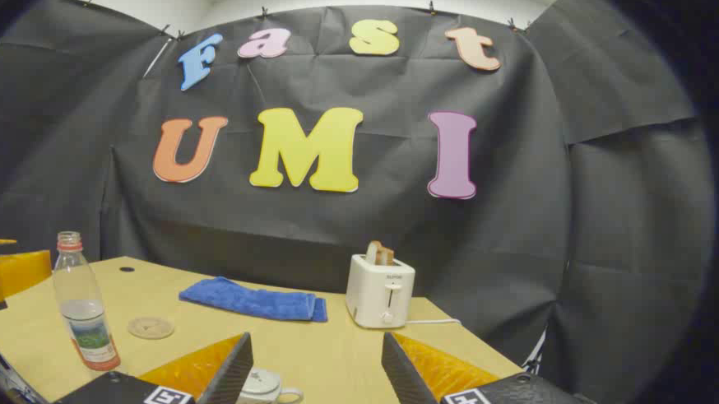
* **estimated depth of the spot at pixel x=522, y=220:** 691 mm
* **the spot at pixel x=350, y=235 distance from viewpoint:** 758 mm
* **measured distance the spot at pixel x=166, y=253 to the spot at pixel x=402, y=178:** 808 mm
* **depth to the spot at pixel x=402, y=178:** 754 mm
* **measured depth of the spot at pixel x=166, y=253:** 732 mm
* **the spot at pixel x=343, y=374 distance from viewpoint:** 329 mm
* **the spot at pixel x=343, y=374 to the spot at pixel x=95, y=227 straight line:** 973 mm
* **the spot at pixel x=95, y=227 depth:** 613 mm
